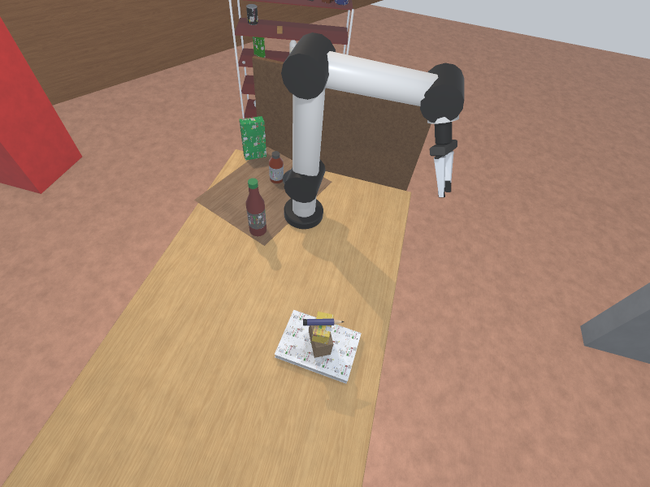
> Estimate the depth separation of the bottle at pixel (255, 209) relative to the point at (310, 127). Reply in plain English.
Approximately 16.0 cm.
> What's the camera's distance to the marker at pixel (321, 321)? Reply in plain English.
The marker at pixel (321, 321) sits about 87.2 cm away.
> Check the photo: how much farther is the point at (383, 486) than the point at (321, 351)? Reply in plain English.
by 52.0 cm
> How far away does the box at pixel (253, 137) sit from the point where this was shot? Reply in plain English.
The camera is 138.5 cm from the box at pixel (253, 137).
